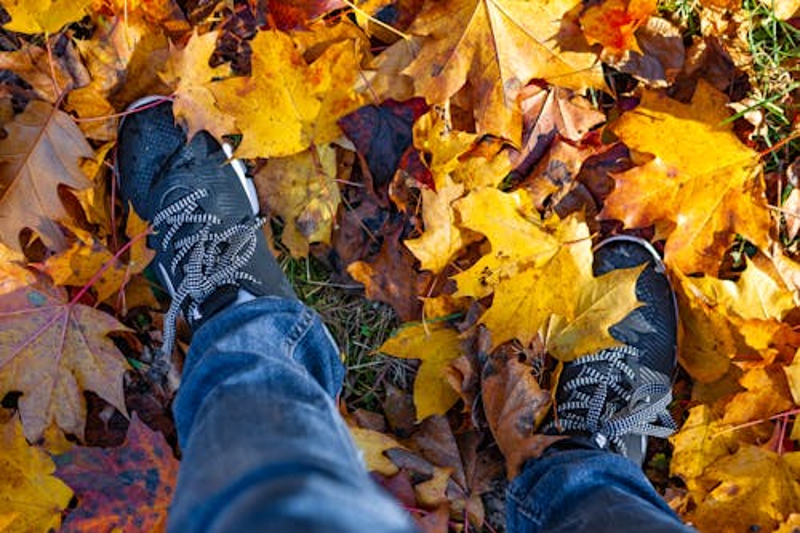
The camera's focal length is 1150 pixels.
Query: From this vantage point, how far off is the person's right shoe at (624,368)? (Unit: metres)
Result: It's 1.017 m away.
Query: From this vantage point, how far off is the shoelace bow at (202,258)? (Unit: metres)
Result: It's 1.001 m away.
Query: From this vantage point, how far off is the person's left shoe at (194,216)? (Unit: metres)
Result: It's 1.027 m away.
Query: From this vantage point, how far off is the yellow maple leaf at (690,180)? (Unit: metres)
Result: It's 0.951 m away.
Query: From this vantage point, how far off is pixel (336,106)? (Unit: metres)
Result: It's 0.965 m away.
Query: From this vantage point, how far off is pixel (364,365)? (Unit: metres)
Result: It's 1.041 m away.
